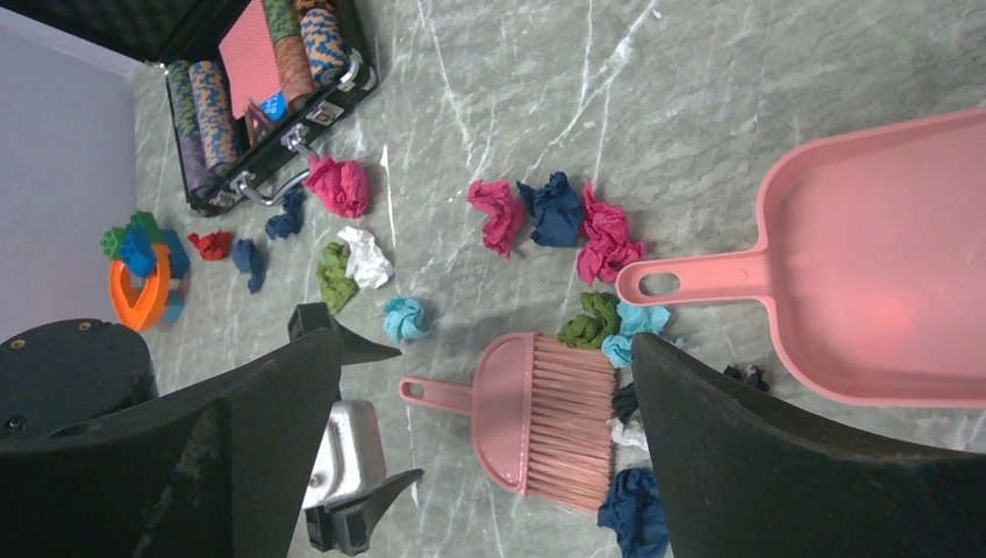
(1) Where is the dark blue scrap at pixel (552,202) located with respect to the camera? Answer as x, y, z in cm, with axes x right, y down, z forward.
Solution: [3.6, -5.2, 35.9]
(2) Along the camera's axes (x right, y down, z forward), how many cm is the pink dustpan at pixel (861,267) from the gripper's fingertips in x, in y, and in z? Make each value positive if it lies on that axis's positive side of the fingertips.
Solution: [20.3, -2.3, 12.5]
